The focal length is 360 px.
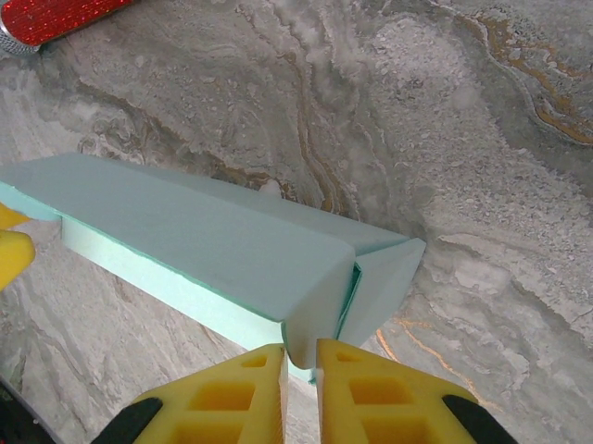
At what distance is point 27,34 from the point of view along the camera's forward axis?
340 mm

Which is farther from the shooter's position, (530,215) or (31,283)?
(31,283)

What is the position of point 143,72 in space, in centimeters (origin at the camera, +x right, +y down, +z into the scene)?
(-13.1, -12.8, 30.5)

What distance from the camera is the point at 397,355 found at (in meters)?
0.200

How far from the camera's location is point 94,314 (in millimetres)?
328

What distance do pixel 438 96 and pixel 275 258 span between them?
14.1 cm

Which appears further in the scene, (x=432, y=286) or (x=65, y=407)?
(x=65, y=407)

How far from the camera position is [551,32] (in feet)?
0.558

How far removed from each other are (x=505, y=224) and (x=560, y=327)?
0.053 m

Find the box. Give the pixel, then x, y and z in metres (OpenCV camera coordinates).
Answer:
(204, 240), at (-0.031, 0.006, 0.120)

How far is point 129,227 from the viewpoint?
12.7 centimetres

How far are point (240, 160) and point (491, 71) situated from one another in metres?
0.160

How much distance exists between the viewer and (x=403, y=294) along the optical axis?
189 mm

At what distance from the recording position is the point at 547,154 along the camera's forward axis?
0.556 ft

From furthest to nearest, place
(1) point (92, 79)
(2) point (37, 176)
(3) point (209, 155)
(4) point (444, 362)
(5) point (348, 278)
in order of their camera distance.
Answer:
(1) point (92, 79) > (3) point (209, 155) > (4) point (444, 362) > (2) point (37, 176) > (5) point (348, 278)

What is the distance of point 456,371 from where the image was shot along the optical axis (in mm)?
186

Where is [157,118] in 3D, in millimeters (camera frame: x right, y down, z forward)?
(-115, -85, 295)
